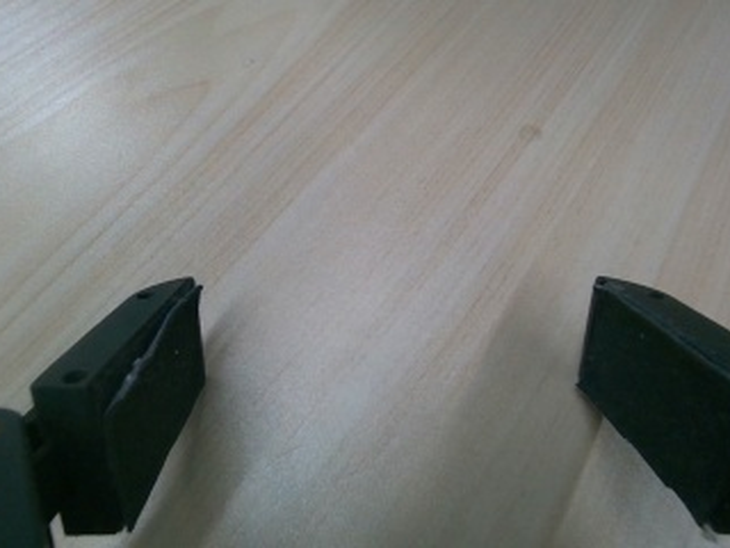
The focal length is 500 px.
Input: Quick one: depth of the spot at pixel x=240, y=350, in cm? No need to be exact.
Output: Close to 11 cm.
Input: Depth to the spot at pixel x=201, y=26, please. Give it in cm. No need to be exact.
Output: Roughly 16 cm from the viewpoint.
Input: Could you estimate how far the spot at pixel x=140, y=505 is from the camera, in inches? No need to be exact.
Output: Somewhere near 3 in.
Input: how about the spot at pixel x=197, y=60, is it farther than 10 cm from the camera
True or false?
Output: True
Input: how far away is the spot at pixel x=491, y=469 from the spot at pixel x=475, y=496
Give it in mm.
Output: Close to 6 mm.
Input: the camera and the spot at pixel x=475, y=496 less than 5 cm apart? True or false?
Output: False
